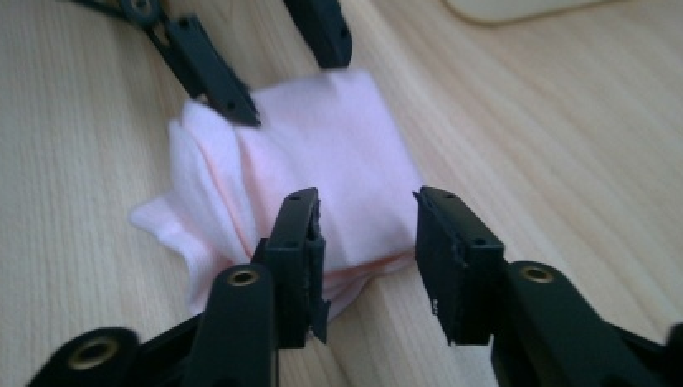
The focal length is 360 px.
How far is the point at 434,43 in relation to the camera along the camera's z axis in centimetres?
18.9

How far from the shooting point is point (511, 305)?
2.43 inches

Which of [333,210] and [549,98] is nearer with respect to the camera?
[333,210]

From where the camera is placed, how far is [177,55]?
115 millimetres

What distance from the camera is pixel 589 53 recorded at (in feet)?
0.653

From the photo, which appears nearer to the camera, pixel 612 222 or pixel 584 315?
pixel 584 315

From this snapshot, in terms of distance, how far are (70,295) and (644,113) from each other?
26.3 centimetres

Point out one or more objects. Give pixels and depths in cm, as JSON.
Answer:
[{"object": "cloth", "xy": [311, 159], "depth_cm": 11.4}]

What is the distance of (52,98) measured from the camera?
0.488 ft

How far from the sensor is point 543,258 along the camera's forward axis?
141 mm

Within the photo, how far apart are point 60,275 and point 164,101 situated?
78mm

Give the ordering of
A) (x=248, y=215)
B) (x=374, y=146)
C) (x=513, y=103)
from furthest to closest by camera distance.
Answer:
1. (x=513, y=103)
2. (x=374, y=146)
3. (x=248, y=215)

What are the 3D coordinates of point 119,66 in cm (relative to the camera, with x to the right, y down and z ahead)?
(-10.0, -5.7, 16.0)

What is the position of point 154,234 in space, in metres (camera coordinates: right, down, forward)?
(-0.051, 0.011, 0.097)

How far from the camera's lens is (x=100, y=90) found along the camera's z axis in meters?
0.153

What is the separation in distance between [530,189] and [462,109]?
0.155 feet

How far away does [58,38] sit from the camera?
0.536 ft

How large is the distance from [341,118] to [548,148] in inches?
4.06
